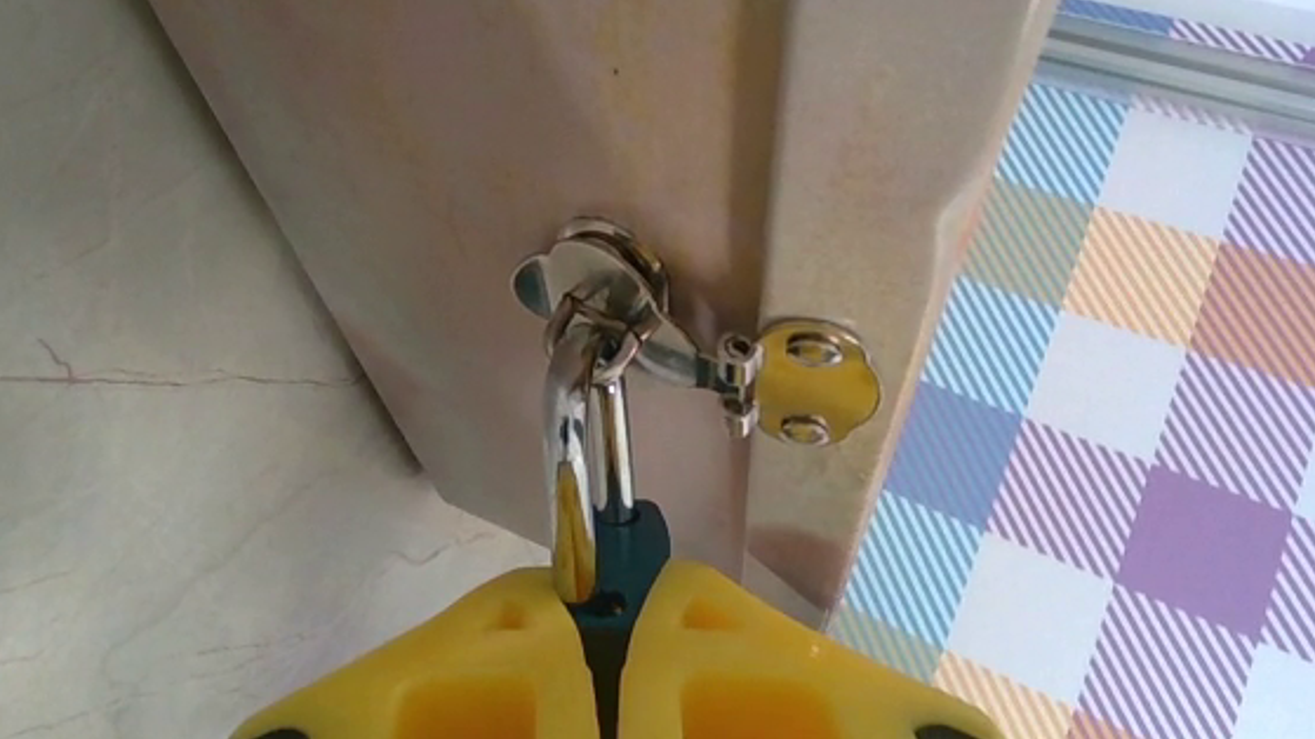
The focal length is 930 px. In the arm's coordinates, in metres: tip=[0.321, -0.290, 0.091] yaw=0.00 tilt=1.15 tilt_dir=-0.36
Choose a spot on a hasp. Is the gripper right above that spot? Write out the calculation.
Hasp: at (636, 309)
Going straight down, the gripper lands at: (93, 391)
Offset right in the image ≈ 0.018 m
Offset up in the image ≈ 0.027 m
Image right, in the arm's axes = (cos(yaw), sin(yaw)) = (cos(0.00), sin(0.00)) = (1.000, 0.000)
Image up, in the arm's axes = (-sin(yaw), cos(yaw)) = (0.000, 1.000)
Move = offset right × image right + offset up × image up = 0.018 × (1.000, 0.000) + 0.027 × (0.000, 1.000) = (0.018, 0.027) m
New position = tip + move = (0.321, -0.290) + (0.018, 0.027) = (0.339, -0.263) m
Length of the move = √(0.018² + 0.027²) = 0.032 m
Lined up (within 0.02 m)? 0.032 ≥ 0.02, so no
